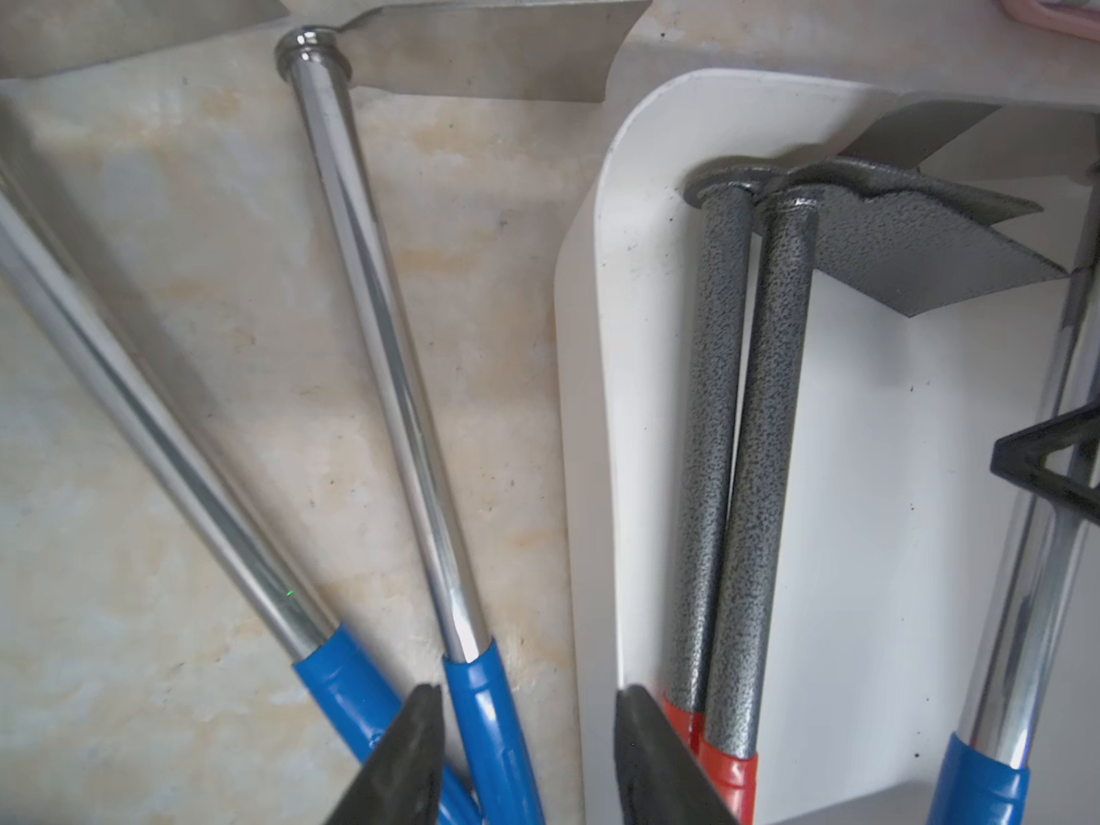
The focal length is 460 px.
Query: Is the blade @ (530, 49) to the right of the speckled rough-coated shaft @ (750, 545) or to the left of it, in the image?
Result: Left
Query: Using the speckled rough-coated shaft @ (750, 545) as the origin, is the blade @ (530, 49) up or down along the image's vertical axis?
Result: Up
